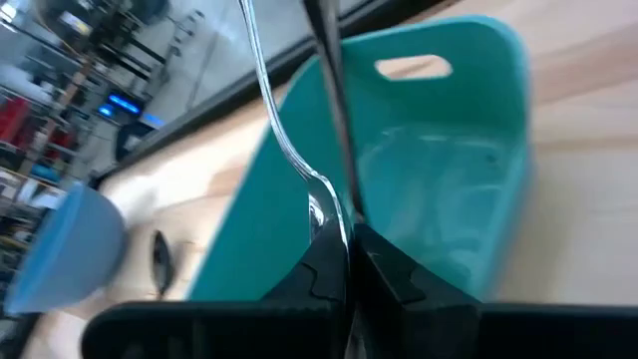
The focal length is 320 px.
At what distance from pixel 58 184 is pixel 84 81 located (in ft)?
4.843

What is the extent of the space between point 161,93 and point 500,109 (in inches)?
189.34

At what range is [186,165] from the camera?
37.1 cm

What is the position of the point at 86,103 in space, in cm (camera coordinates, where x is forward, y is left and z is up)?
(416.3, 300.8, 101.0)

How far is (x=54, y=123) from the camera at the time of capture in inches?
163.59

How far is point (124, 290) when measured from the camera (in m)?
0.346

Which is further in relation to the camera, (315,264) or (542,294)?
(542,294)

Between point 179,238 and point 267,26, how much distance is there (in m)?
2.957

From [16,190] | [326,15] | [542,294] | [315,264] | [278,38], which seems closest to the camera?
[315,264]

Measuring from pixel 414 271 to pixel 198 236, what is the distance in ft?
0.815

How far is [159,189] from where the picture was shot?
39.6cm

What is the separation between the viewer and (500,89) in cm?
11.1

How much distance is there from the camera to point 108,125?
4.451m

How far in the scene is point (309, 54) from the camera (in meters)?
0.259

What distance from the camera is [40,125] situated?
4.097m

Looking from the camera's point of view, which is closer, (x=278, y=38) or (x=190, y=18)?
(x=278, y=38)

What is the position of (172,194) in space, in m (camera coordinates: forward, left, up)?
(0.363, 0.163, -0.015)

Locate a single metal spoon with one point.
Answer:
[289,150]
